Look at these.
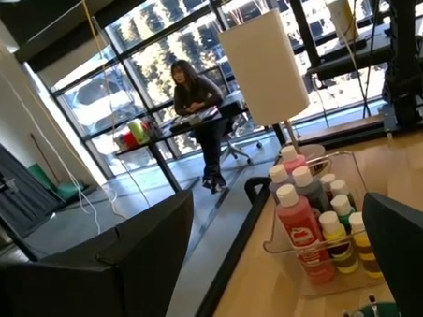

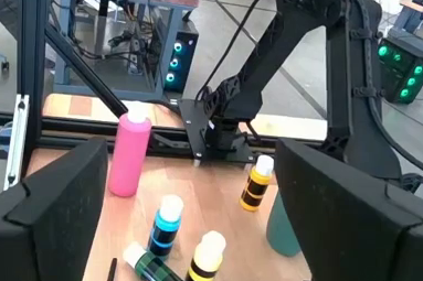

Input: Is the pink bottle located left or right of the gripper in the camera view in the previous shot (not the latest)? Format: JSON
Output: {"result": "right"}
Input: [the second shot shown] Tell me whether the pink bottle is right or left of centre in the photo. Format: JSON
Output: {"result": "left"}
